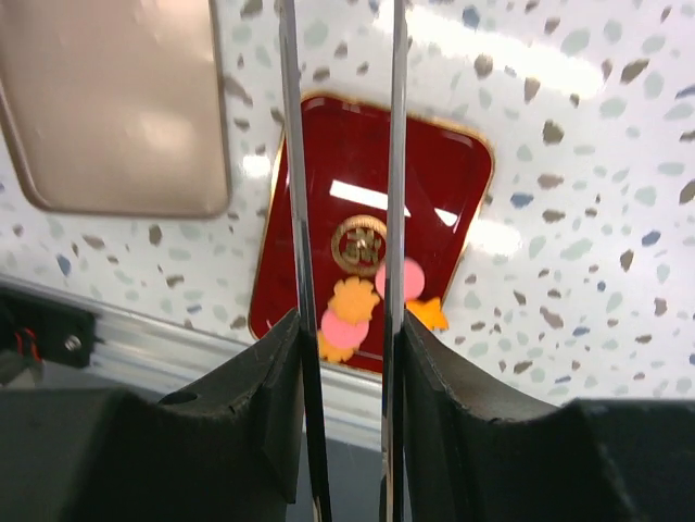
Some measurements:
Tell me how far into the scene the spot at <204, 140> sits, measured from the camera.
0.352 meters.
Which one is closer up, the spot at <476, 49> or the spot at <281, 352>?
The spot at <281, 352>.
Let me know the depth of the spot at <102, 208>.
0.381 meters.
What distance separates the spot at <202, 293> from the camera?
0.413 meters.
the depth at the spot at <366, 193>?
0.362 meters.
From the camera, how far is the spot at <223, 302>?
0.416 meters.
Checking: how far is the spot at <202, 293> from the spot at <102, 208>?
0.116 meters.
